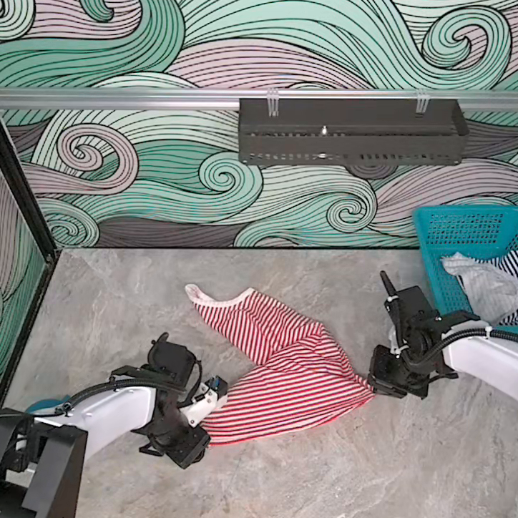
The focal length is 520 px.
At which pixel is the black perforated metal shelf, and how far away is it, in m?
(421, 129), 0.970 m
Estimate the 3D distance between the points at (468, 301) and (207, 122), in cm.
66.3
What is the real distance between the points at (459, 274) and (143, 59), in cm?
78.5
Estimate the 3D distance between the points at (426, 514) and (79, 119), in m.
0.960
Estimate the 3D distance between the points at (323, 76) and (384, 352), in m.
0.509
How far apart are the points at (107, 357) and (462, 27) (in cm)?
89.2
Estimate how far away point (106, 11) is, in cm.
86.3
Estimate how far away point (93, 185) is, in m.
1.145
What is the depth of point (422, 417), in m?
0.959
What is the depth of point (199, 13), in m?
0.873
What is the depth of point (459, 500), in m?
0.866
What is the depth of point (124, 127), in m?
1.038
